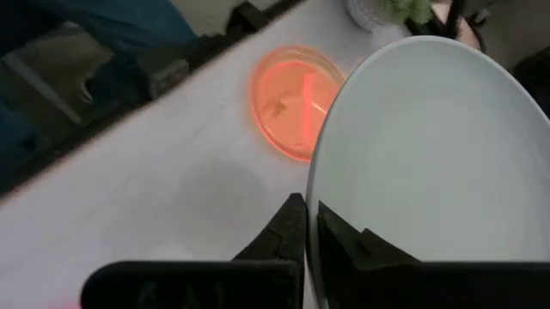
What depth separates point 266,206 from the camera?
0.326 meters

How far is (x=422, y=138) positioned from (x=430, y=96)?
0.024 meters

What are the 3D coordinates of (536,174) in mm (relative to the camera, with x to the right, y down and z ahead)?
(169, 11, 179)

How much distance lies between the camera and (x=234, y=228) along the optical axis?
30.5 cm

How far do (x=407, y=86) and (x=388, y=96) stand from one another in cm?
1.4

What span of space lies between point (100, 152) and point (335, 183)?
0.777 feet

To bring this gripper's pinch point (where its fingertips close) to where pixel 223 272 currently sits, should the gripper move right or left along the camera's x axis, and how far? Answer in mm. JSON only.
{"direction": "left", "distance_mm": 17}

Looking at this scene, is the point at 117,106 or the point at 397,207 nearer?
the point at 397,207

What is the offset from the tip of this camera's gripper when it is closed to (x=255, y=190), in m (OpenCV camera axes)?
(-0.033, 0.021, 0.214)

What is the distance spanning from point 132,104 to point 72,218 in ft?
0.391

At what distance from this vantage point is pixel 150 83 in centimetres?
25.3

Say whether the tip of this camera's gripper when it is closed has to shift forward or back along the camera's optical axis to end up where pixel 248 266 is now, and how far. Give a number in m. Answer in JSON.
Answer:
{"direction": "back", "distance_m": 0.073}

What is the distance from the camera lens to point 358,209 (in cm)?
13.6

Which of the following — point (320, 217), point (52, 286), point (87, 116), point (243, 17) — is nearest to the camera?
point (320, 217)

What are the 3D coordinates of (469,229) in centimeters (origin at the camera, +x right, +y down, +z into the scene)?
(11.5, 4.3, 16.4)

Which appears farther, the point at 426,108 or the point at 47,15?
the point at 47,15

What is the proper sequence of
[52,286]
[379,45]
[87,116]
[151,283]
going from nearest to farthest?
1. [151,283]
2. [52,286]
3. [87,116]
4. [379,45]

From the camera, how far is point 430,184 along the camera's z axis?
15.6 cm

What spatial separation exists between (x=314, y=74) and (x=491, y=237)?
0.278m

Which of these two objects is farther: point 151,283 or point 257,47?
point 257,47

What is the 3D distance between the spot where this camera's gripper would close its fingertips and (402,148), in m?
0.075

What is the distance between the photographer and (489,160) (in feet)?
0.565

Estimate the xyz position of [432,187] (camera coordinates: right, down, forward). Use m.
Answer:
(0.089, 0.017, 0.157)

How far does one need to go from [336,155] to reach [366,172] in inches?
0.93

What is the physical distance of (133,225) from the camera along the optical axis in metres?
0.264

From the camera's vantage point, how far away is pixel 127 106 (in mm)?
279

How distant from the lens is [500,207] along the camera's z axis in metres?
0.172
